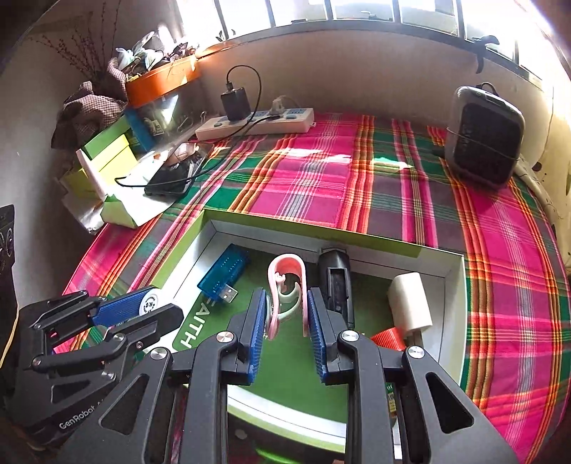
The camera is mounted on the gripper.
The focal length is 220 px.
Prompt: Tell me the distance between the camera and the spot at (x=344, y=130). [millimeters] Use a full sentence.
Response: From where the picture was taken, the spot at (x=344, y=130) is about 348 millimeters away.

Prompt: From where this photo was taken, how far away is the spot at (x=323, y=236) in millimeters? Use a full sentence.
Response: The spot at (x=323, y=236) has a depth from the camera of 175 millimeters.

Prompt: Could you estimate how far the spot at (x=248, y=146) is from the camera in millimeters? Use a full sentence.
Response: From where the picture was taken, the spot at (x=248, y=146) is about 363 millimeters away.

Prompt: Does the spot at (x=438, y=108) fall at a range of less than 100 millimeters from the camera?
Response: no

